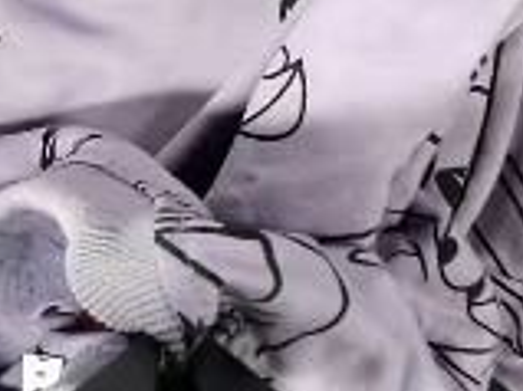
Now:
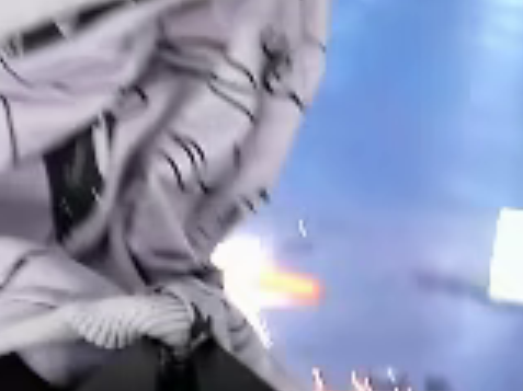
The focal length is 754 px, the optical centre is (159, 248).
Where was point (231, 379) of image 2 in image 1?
on the gripper
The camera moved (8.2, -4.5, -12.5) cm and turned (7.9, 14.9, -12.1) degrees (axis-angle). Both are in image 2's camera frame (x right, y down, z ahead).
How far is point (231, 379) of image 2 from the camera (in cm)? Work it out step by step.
Same point in image 1: it moves with the camera, so can't triangulate
Estimated depth ~ 17.1 cm
